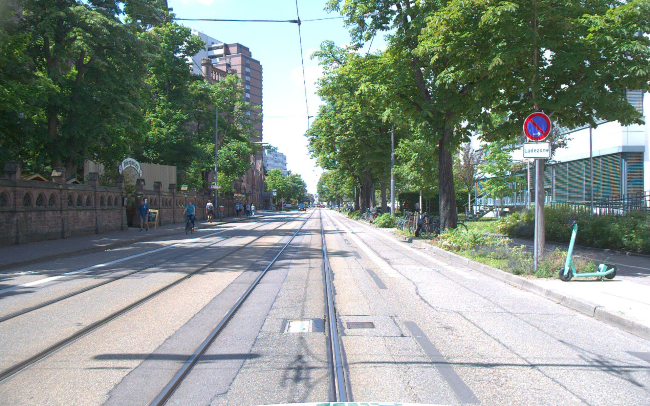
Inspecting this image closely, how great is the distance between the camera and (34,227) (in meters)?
20.8

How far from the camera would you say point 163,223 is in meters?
37.9

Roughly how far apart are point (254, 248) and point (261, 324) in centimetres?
1276

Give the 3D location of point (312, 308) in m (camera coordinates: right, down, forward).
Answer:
(-0.26, 1.53, 8.06)

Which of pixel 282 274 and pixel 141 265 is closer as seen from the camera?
pixel 282 274

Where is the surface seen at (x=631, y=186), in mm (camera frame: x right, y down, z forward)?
(15413, -663, 27931)

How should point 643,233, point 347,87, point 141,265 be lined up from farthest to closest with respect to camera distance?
point 347,87 > point 643,233 > point 141,265

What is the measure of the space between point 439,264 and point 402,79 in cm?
949

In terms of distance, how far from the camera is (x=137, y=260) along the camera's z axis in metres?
15.9

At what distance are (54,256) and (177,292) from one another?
31.2ft

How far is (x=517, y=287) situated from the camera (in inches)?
443

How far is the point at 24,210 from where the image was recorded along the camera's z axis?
20215 millimetres

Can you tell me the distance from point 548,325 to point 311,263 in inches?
321

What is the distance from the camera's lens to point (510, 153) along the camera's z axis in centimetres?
4384

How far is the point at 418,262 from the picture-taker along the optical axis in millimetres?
15670

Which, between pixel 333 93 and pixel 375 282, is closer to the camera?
pixel 375 282

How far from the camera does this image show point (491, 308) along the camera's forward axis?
8.55 metres

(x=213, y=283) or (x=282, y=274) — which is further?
(x=282, y=274)

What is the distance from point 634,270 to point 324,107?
3234cm

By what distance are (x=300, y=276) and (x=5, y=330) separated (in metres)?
6.06

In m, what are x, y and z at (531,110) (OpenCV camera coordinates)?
(4.75, -2.01, 12.94)

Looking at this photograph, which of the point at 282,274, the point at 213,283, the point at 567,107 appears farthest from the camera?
the point at 567,107

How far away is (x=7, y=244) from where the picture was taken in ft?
62.1
